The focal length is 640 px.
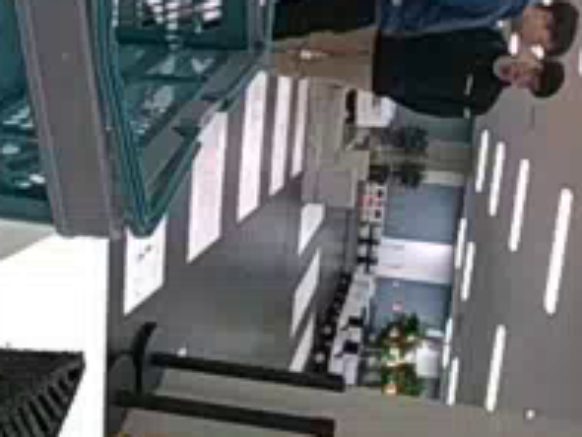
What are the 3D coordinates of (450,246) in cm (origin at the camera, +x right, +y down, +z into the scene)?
(257.0, 44.4, 1026.0)

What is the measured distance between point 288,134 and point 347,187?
1.512 metres

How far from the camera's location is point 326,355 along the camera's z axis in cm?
942.1

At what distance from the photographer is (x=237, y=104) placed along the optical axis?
3813mm

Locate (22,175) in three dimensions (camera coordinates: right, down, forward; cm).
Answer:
(-14.5, -2.4, 35.1)

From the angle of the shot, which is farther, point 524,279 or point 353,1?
point 524,279

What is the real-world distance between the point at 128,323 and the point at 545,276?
5.296m

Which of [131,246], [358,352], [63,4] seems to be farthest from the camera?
[358,352]

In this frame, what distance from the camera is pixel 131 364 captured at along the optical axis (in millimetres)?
2644

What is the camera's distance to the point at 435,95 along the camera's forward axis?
3240mm

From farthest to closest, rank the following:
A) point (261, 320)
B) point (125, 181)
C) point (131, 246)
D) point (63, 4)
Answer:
point (261, 320), point (131, 246), point (125, 181), point (63, 4)

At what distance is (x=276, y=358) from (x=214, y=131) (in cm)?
346.8

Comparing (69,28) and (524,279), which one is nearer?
(69,28)

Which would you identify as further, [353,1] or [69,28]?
[353,1]

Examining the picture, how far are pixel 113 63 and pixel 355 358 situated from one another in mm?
9542

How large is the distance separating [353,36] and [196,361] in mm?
1793

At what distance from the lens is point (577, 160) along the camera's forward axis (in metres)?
5.968

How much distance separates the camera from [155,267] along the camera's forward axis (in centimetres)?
287.1

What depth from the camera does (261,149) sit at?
4.620 m

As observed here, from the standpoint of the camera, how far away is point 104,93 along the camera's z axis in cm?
29.2

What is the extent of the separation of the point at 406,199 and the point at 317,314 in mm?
2613

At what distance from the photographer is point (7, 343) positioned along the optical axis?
20.45 inches

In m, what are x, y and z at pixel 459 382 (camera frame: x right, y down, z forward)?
(2.454, 2.375, 9.394)
